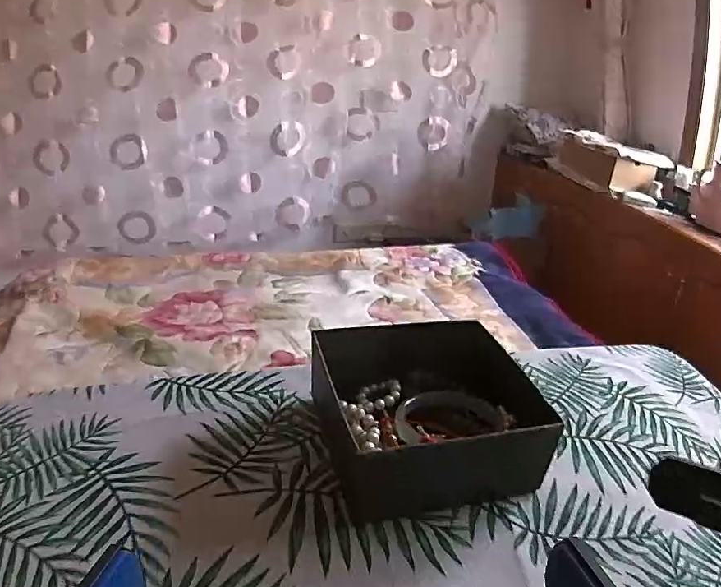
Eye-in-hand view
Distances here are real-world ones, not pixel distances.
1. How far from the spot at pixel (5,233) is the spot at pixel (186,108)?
roughly 904 mm
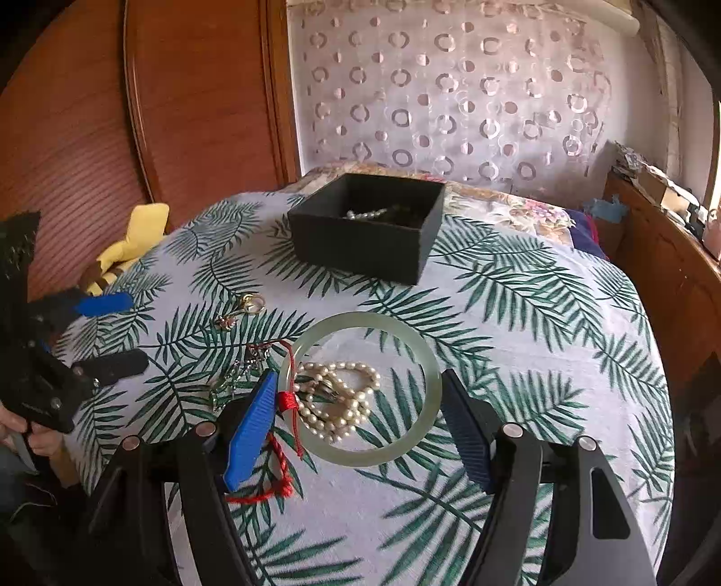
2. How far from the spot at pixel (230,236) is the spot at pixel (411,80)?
roughly 1890 mm
